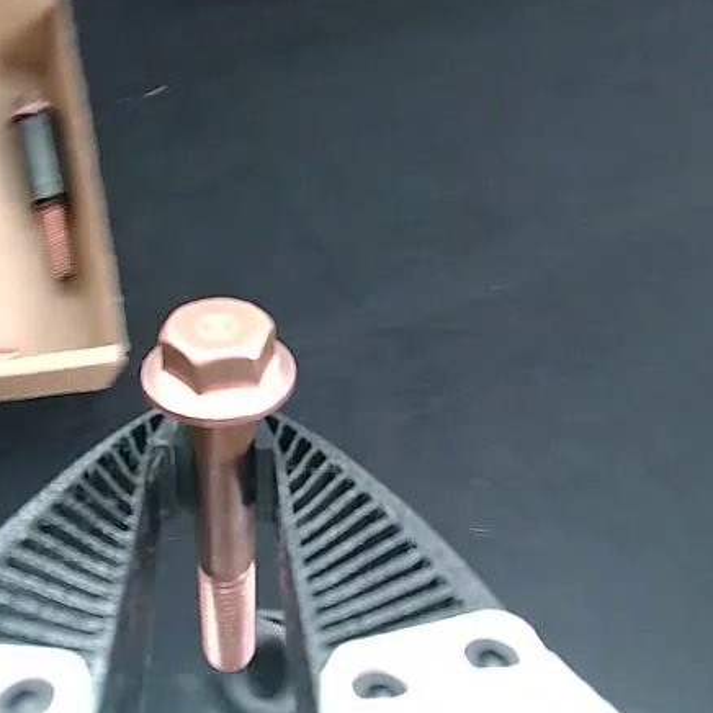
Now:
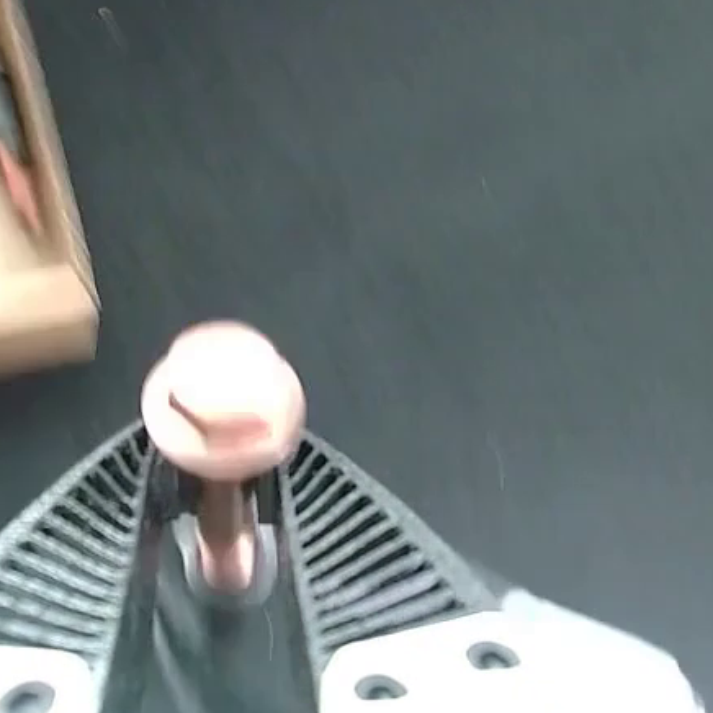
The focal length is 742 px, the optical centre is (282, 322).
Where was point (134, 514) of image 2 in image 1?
on the gripper
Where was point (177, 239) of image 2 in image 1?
hidden
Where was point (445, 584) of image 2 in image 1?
on the gripper
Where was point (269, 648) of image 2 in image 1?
out of view
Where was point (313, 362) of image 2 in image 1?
hidden
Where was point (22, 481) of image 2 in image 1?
hidden
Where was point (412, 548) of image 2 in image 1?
on the gripper
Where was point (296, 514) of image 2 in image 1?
on the gripper
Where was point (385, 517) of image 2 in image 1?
on the gripper
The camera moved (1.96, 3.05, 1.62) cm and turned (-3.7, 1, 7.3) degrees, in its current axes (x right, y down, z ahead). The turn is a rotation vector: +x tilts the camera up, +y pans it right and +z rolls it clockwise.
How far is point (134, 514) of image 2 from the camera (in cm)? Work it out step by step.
In image 1: it moves with the camera, so can't triangulate
Depth ≈ 10.1 cm
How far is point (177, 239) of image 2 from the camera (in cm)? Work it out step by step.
In image 1: hidden, so can't triangulate
Depth ≈ 28.7 cm
